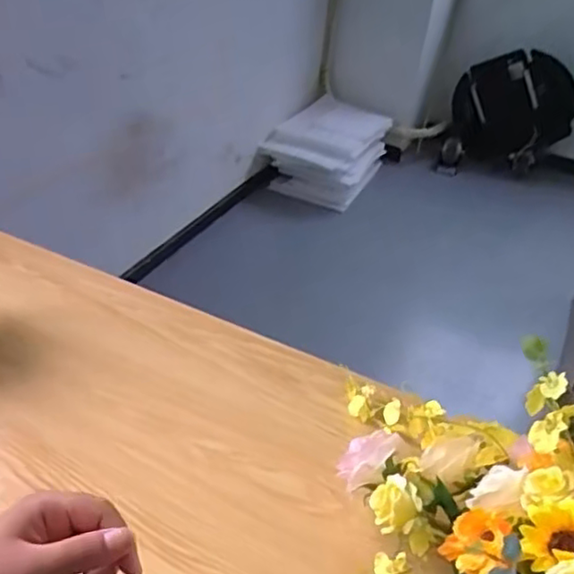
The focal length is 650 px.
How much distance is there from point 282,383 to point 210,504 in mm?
224

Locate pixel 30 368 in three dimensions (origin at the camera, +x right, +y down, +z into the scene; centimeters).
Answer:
(-36.3, 11.6, 88.4)

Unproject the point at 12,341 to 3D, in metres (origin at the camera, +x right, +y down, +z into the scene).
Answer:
(-0.411, 0.082, 0.932)

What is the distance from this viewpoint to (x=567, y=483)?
2.027ft

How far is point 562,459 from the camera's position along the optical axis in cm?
63.6

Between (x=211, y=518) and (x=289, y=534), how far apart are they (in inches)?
3.58

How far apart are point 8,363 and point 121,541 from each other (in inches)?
25.21

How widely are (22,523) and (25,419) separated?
0.538m

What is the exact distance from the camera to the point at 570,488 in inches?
24.17

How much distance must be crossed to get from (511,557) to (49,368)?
63.1 centimetres

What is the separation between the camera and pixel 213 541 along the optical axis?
713 millimetres

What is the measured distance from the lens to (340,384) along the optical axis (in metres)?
0.925

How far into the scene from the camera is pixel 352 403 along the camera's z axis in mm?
889

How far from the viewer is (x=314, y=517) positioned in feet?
2.465

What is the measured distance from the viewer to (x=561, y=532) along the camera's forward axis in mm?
590

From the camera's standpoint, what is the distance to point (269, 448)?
0.832 metres

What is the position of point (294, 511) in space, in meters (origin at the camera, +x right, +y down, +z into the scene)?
(0.007, 0.264, 0.755)
